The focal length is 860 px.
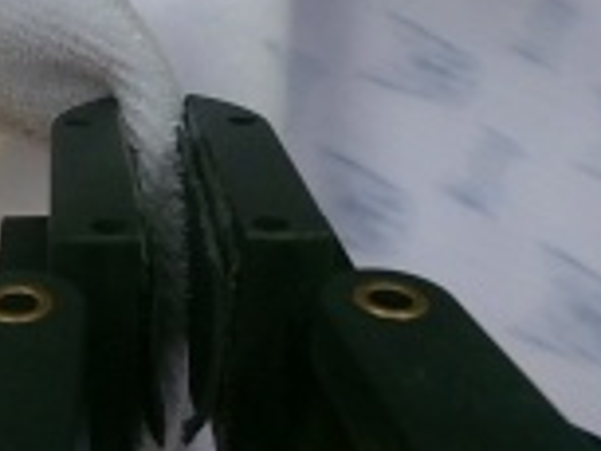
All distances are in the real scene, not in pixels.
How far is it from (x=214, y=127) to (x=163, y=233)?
0.015 m

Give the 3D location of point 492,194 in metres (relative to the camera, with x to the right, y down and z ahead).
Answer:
(0.049, -0.009, 0.248)

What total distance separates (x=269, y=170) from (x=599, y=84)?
199 mm

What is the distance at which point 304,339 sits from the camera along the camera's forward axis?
0.084 m

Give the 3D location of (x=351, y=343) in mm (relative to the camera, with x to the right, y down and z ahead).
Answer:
(4, 10, 73)

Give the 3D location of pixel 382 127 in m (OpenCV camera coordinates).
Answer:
(0.022, -0.028, 0.254)

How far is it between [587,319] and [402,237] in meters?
0.048

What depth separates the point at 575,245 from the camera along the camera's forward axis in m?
0.244

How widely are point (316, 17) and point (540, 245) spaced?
93 millimetres

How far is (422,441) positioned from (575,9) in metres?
0.247

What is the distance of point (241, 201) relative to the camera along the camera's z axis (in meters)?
0.088

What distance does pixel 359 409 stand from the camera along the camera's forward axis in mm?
71

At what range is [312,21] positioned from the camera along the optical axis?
269 millimetres

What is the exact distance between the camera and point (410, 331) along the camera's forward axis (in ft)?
0.248

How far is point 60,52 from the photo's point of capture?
12.5 cm

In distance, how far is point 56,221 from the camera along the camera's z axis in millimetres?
83

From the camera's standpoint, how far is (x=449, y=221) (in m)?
0.242

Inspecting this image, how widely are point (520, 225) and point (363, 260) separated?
4.4 cm
